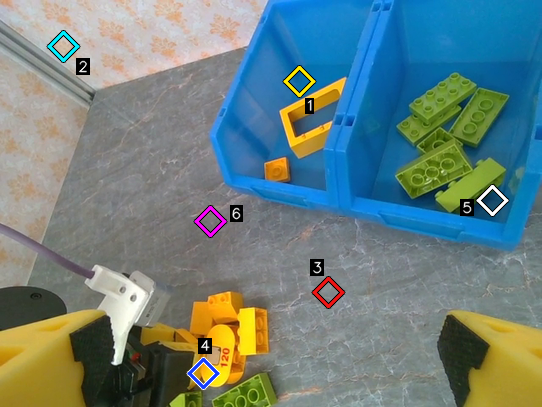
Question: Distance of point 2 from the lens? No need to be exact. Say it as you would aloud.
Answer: sixty-seven centimetres

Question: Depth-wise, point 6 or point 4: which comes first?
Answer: point 4

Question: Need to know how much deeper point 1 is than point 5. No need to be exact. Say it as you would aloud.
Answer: sixteen centimetres

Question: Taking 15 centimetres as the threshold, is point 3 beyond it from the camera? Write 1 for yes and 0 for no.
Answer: 1

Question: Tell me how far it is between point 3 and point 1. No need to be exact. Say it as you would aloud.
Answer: thirty centimetres

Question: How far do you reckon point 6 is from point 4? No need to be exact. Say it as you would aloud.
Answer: nineteen centimetres

